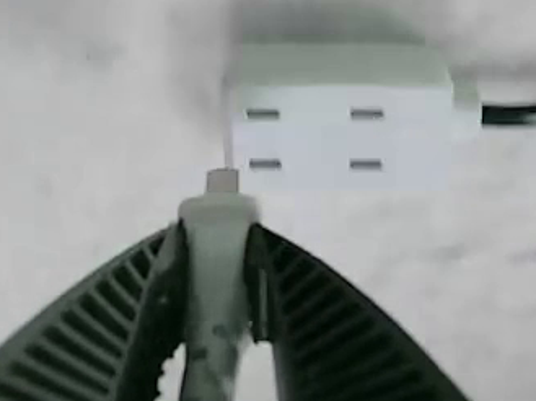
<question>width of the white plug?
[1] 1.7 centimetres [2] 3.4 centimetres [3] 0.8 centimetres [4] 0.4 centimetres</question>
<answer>[2] 3.4 centimetres</answer>
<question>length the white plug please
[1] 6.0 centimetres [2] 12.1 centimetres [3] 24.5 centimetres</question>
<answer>[1] 6.0 centimetres</answer>
